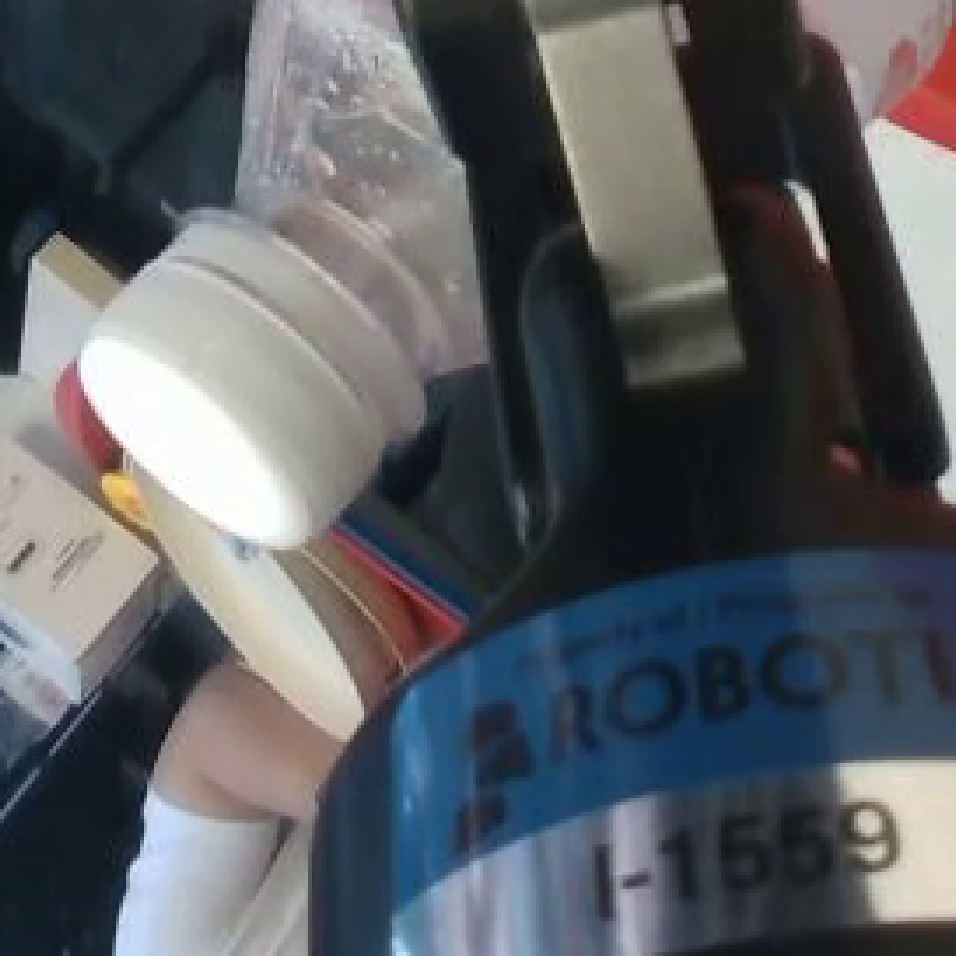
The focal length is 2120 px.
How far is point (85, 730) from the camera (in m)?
4.30
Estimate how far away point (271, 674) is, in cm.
141.0
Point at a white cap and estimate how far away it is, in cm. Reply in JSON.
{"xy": [239, 372], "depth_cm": 21.0}
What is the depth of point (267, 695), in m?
1.75
